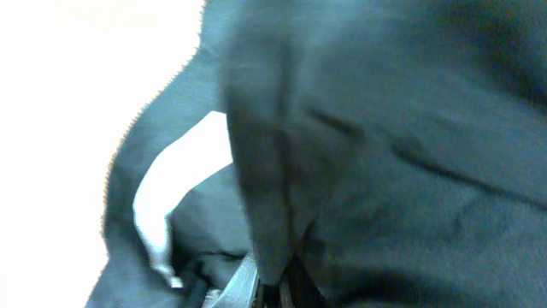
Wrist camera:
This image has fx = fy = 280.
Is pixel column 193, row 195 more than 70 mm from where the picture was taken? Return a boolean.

True

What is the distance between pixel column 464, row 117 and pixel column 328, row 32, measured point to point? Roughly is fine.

I'd say 94 mm.

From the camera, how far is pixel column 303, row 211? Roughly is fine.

Close to 157 mm.

